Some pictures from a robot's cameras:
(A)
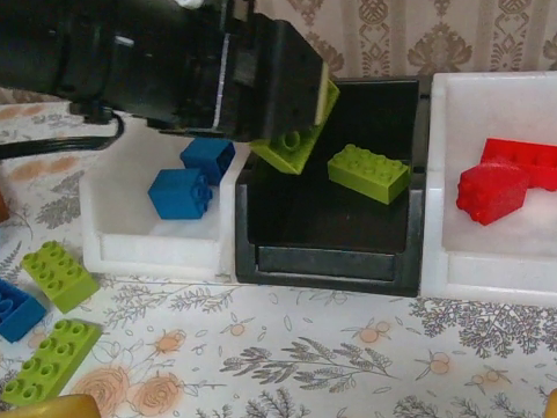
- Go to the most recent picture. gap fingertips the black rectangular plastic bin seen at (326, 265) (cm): 20
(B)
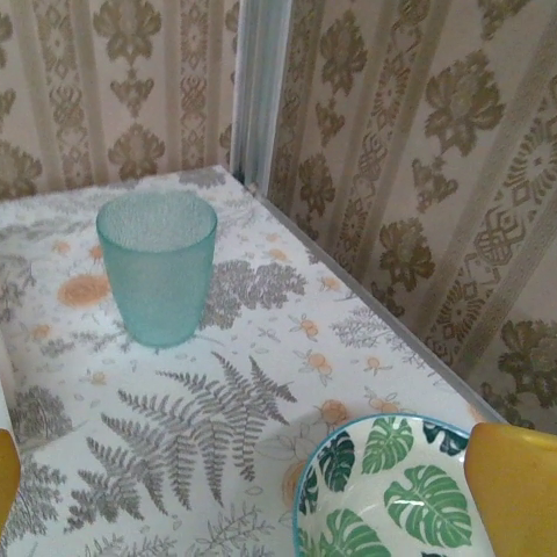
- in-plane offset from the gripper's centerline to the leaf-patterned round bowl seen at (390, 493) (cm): 8 right and 13 down
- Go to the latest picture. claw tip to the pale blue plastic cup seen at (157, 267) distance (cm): 19
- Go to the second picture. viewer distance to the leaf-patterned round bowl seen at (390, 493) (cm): 24
